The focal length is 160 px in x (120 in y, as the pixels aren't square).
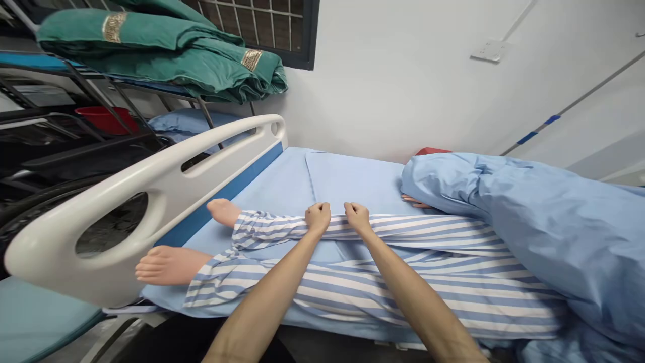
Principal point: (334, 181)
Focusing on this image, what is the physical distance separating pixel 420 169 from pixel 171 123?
159.3 centimetres

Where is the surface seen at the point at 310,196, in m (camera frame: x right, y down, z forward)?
(-0.097, 0.078, 0.631)

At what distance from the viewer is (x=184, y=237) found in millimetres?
415

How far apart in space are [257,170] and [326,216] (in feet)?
1.488

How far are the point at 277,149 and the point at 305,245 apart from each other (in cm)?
68.8

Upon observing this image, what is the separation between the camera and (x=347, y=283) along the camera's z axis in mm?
327

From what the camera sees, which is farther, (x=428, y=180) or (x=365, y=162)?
(x=365, y=162)

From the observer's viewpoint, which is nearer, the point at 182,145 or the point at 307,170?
the point at 182,145

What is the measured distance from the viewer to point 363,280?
337 mm

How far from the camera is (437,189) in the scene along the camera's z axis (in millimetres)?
561

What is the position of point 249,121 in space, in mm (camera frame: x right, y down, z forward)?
(-302, -285, 555)

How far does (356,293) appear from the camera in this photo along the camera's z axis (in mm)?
312

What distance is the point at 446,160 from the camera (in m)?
0.607

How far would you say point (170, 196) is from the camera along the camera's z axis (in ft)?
1.144

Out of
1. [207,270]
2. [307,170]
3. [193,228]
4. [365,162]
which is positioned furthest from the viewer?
[365,162]

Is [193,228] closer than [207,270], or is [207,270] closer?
[207,270]

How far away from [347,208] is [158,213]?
42.2cm

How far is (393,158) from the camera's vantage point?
1404 mm

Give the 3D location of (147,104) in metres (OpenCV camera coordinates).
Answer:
(-1.513, -0.824, 1.263)

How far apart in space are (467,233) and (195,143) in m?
0.838

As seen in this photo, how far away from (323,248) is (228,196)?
393 mm

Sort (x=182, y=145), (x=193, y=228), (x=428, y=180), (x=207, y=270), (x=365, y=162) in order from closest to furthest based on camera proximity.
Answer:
(x=207, y=270), (x=182, y=145), (x=193, y=228), (x=428, y=180), (x=365, y=162)

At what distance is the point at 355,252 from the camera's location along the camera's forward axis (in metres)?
0.468
